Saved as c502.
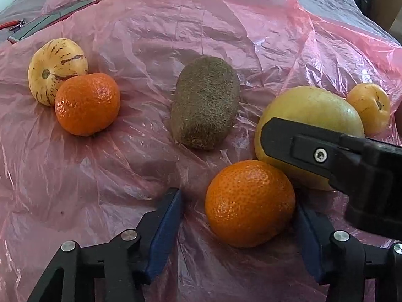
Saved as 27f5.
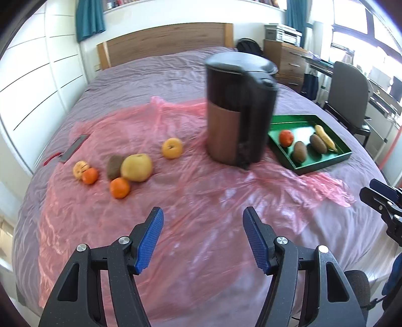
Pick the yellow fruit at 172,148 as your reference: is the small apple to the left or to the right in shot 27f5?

left

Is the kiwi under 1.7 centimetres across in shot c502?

no

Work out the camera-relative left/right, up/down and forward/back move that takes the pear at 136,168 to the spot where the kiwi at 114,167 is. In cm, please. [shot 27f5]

7.3 centimetres to the left, 0.2 centimetres up, 2.5 centimetres forward

